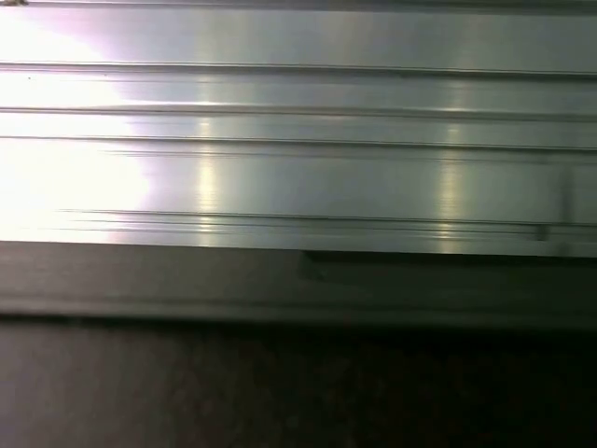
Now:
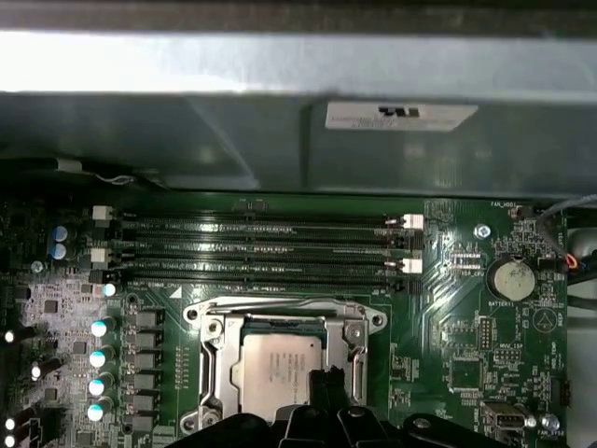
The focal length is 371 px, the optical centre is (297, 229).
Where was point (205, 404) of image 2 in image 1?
out of view
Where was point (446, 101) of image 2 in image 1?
moved
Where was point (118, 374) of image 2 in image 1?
out of view
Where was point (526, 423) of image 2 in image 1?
out of view
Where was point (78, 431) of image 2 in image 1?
out of view
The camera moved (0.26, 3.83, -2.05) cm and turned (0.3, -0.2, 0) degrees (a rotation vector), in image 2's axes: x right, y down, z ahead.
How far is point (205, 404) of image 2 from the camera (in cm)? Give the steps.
Same point in image 1: out of view, so can't triangulate
Estimated depth: about 18.3 cm
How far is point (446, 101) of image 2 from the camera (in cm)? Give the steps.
Same point in image 1: it moved, so can't triangulate
Estimated depth: about 4.2 cm
